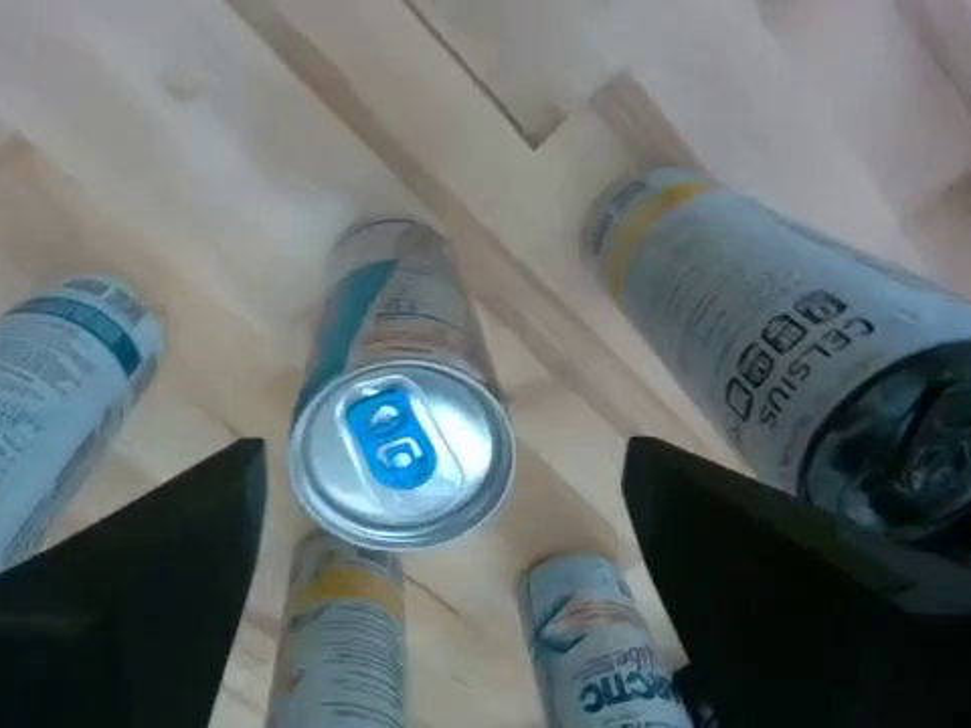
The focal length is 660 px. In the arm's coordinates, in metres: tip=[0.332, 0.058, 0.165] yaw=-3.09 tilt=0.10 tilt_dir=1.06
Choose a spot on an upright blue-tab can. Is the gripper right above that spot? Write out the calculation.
Upright blue-tab can: pixel (399, 464)
Going straight down, the gripper lands at: (455, 353)
Error right in the picture: about -0.012 m
Error up in the picture: about -0.023 m
Picture right, in the arm's axes = (cos(yaw), sin(yaw)) = (cos(-3.09), sin(-3.09)) = (-0.999, -0.052)
Picture up, in the arm's axes = (-sin(yaw), cos(yaw)) = (0.052, -0.999)
Move = error right * picture right + error up * picture up = -0.012 * (-0.999, -0.052) + (-0.023) * (0.052, -0.999) = (0.011, 0.024) m
Target = tip + move = (0.332, 0.058) + (0.011, 0.024) = (0.343, 0.082) m
Length of the move = sqrt(0.011^2 + 0.024^2) = 0.026 m
Lined up (within 0.02 m)? 0.026 >= 0.02, so no
